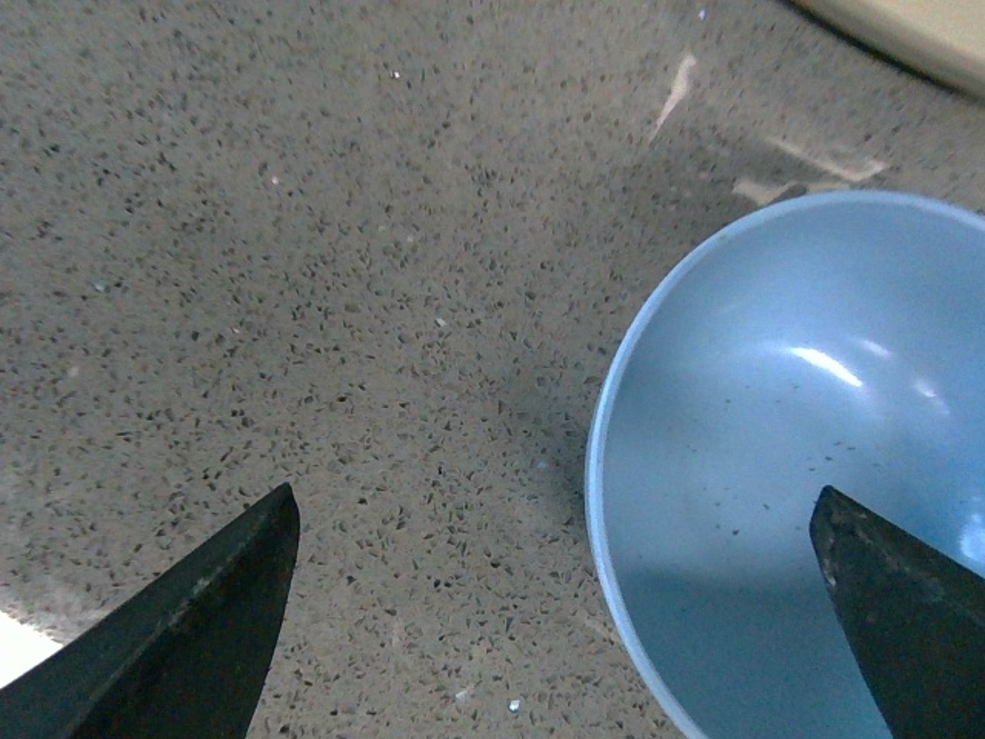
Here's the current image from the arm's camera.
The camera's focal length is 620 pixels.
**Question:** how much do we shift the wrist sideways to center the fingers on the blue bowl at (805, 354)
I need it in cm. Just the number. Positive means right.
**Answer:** 8.5

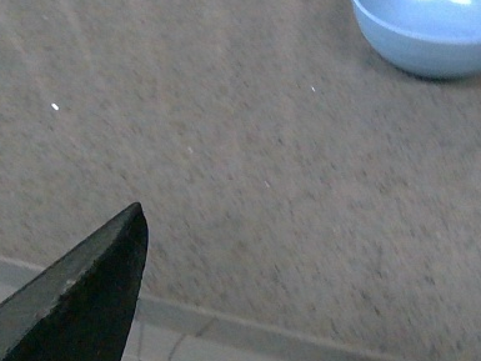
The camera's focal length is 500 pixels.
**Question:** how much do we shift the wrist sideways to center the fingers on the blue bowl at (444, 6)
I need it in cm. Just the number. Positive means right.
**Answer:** 11.0

